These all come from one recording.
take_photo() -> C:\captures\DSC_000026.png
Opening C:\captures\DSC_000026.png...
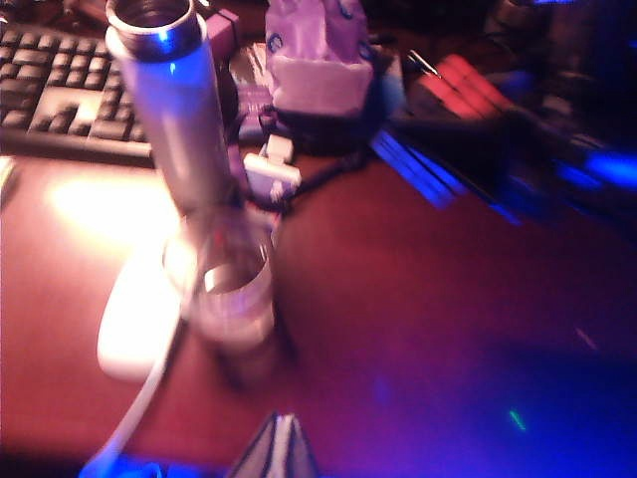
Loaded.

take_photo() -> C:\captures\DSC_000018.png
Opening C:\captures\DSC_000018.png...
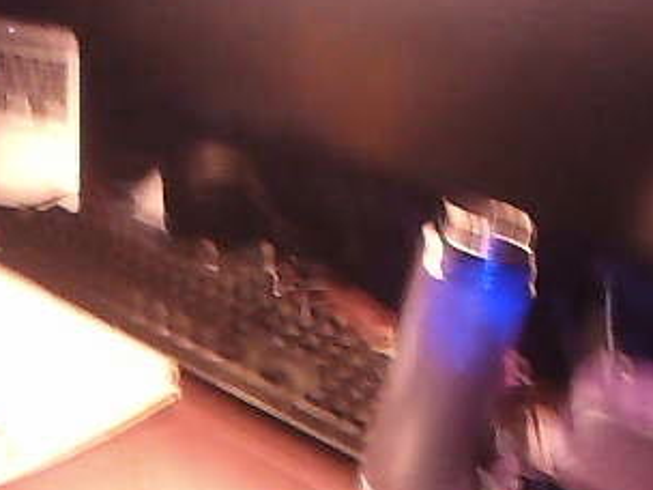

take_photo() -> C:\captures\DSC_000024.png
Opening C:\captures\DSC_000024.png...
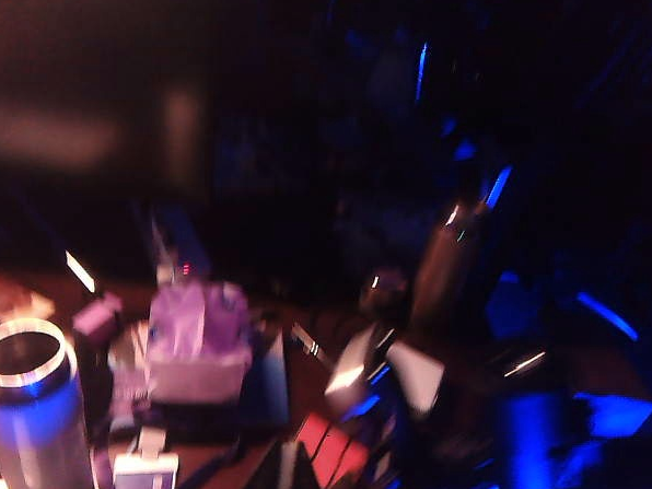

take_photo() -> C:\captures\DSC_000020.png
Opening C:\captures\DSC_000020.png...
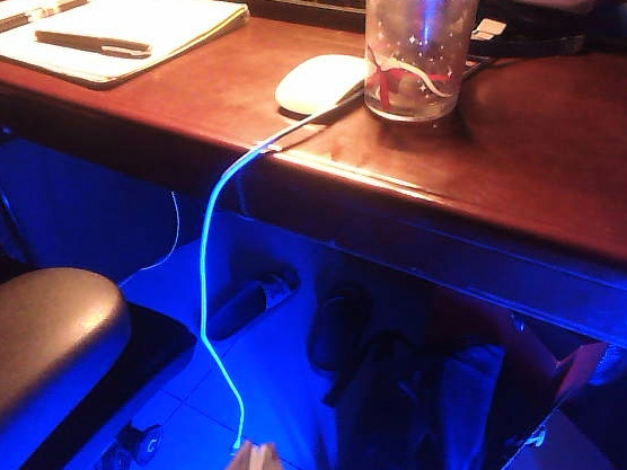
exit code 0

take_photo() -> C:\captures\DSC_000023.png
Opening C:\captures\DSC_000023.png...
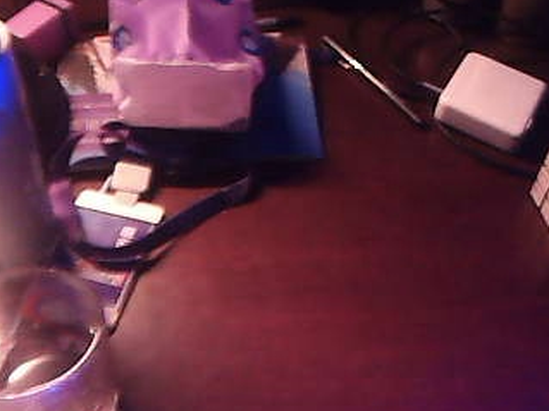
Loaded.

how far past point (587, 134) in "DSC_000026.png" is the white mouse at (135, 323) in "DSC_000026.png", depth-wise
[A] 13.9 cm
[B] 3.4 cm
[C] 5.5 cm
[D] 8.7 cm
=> [A]
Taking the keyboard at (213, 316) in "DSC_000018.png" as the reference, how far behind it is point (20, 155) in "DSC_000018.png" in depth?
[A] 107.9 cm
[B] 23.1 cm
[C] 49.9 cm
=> [B]
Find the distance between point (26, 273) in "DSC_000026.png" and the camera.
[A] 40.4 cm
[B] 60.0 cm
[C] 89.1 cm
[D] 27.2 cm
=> [A]
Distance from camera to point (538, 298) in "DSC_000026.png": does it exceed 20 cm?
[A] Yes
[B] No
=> [A]
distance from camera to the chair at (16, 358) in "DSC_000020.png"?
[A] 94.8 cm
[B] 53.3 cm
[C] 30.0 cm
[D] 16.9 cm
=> [C]
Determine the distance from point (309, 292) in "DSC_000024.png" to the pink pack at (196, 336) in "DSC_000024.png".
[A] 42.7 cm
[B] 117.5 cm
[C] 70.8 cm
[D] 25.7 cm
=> [D]
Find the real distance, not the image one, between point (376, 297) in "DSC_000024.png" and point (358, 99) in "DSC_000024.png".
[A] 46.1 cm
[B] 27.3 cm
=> [A]
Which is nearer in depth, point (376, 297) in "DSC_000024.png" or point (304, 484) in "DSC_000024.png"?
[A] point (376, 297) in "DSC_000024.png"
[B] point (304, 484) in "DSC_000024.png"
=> [B]
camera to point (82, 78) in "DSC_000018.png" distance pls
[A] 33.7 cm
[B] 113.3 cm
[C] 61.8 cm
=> [B]
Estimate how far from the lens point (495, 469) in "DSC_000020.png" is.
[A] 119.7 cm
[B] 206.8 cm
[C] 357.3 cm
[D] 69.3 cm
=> [D]
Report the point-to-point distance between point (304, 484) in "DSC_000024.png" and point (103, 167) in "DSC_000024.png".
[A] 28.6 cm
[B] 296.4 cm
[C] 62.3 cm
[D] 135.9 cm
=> [C]
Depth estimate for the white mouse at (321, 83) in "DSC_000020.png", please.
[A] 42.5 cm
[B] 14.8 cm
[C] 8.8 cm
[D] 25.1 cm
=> [A]
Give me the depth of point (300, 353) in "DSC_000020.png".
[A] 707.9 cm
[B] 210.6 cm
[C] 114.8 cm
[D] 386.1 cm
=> [C]
